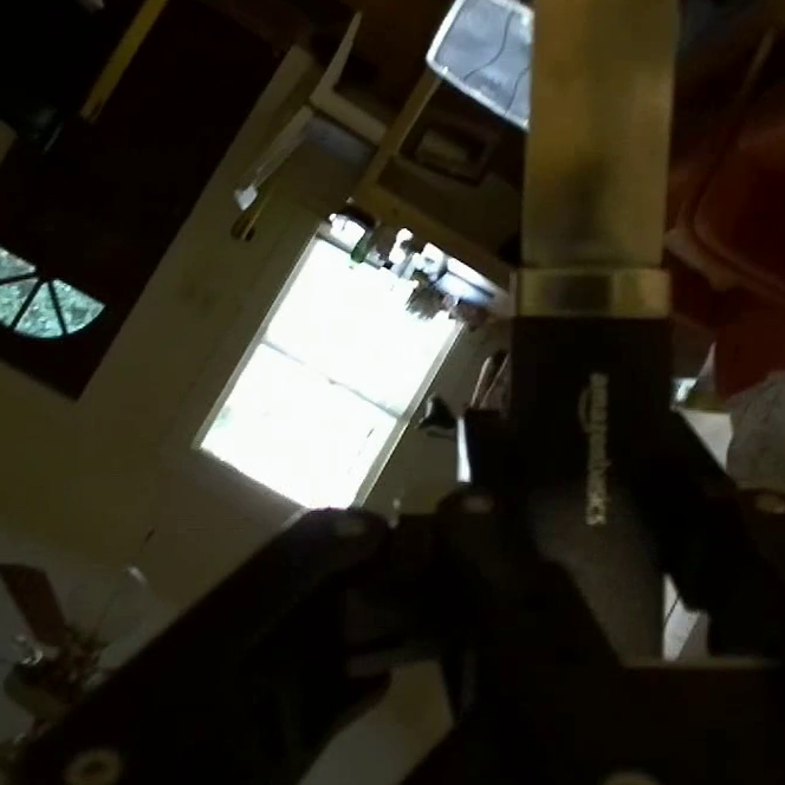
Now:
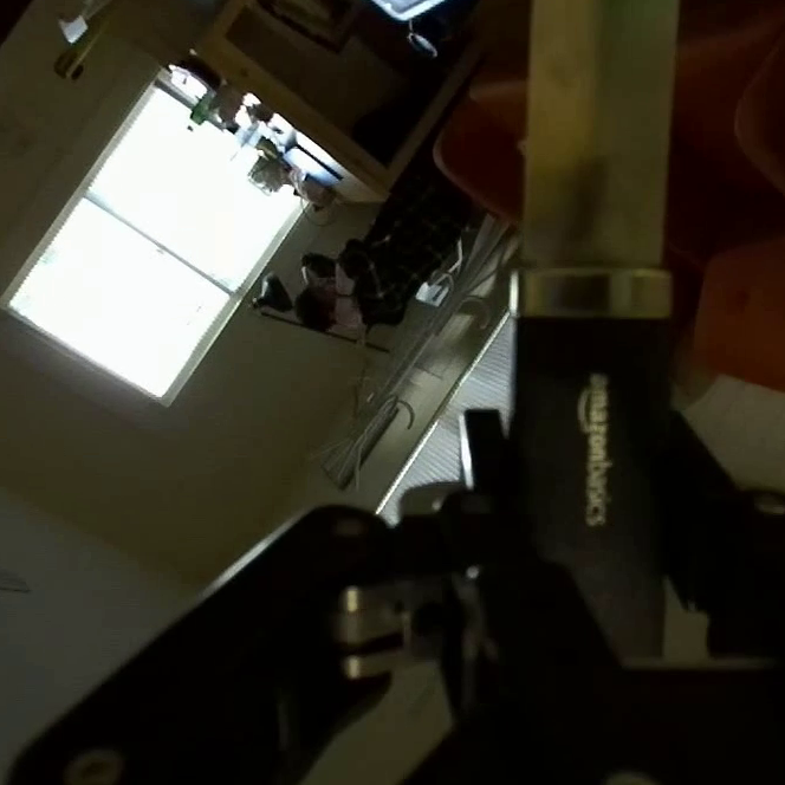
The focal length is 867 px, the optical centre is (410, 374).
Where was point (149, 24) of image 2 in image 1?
[309, 186]
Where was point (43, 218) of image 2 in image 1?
[226, 364]
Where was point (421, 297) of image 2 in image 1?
hidden
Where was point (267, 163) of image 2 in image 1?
[422, 293]
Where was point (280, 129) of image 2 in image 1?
[432, 258]
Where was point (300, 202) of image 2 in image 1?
[456, 325]
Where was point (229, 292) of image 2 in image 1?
[397, 416]
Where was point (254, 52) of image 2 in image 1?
[403, 193]
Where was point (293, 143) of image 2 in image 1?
[445, 270]
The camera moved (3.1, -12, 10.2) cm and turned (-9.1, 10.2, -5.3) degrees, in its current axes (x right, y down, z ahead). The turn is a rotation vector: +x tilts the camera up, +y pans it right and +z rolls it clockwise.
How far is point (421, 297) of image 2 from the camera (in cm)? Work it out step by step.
Match in image 1: hidden, so can't triangulate
Depth by eye ≈ 392.5 cm
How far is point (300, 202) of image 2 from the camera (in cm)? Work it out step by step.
Match in image 1: (456, 325)
Lens distortion: small
Corrected for the turn = (456, 325) rotated by (9.1, -10.2, 5.3) degrees = (311, 181)
Parallax in y = 181 − 202 = -21 px
Pixels from centre = 181 − 374 = -193 px
Depth = (focal length × move down − pixels from centre × move ahead) ÷ parallax = (867 × (-12) − (-193) × 10.2) ÷ (-21) = (-10404 − (-1968.6)) ÷ (-21) = -8435.4 ÷ (-21) = 401.7 cm
